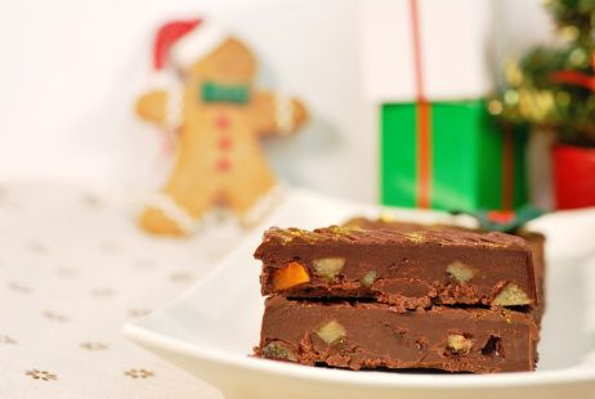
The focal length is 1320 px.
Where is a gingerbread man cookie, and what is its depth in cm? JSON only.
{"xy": [211, 126], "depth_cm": 53.5}
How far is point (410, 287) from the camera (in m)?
0.358
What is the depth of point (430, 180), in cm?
50.3
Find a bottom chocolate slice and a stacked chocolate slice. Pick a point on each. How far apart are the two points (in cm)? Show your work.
Bottom chocolate slice: pixel (397, 337), depth ≈ 35.8 cm
Stacked chocolate slice: pixel (399, 297), depth ≈ 35.8 cm
Offset in the image plane ≈ 1.1 cm
Depth offset = 35.8 − 35.8 = 0.0 cm
Total distance = √(offset in the image plane² + depth offset²) = √(1.1² + 0.0²) = 1.1 cm
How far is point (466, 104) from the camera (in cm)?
49.1
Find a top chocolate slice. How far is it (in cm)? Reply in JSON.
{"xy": [398, 265], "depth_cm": 35.8}
